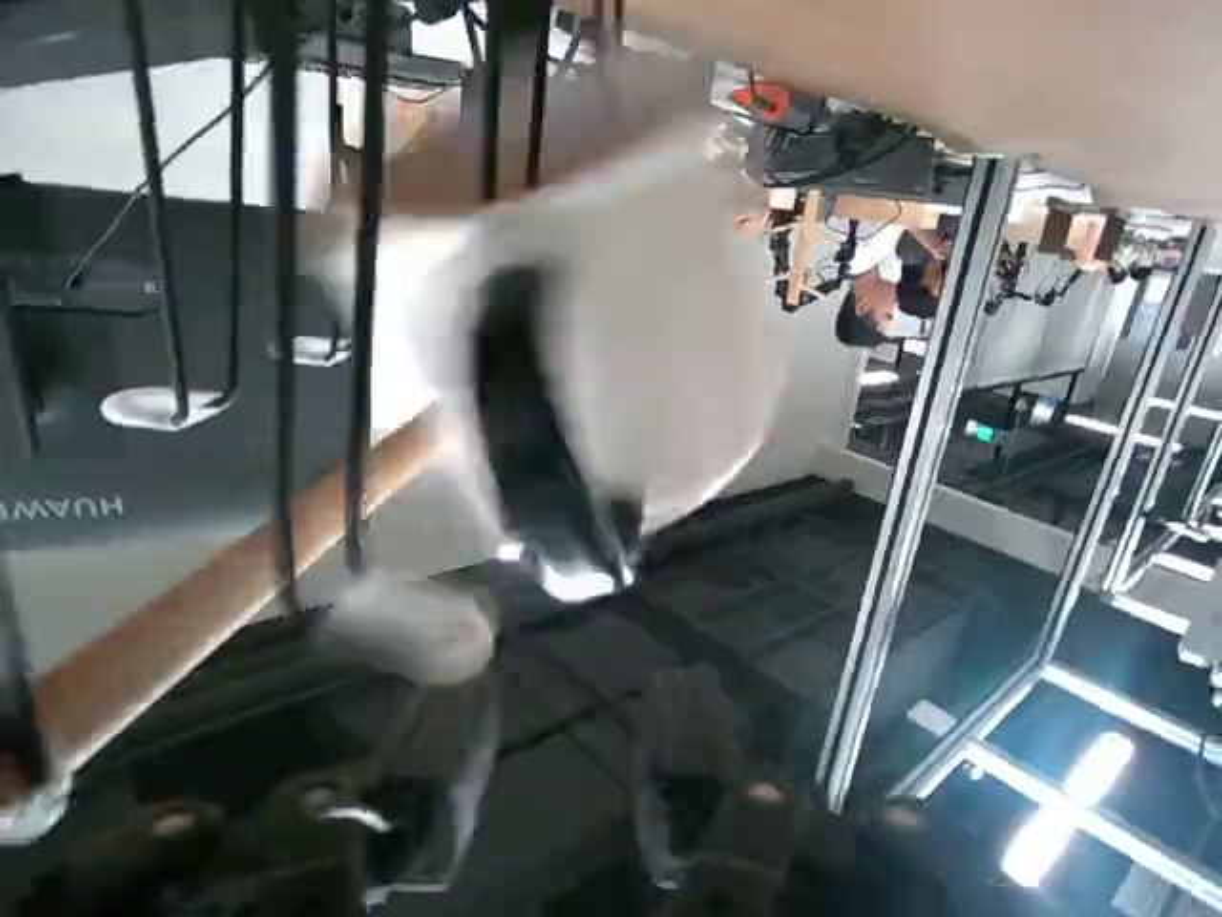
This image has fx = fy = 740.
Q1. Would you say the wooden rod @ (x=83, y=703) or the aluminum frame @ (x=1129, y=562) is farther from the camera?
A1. the aluminum frame

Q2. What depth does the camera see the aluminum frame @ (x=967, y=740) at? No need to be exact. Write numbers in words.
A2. one thousand six hundred seventy-six millimetres

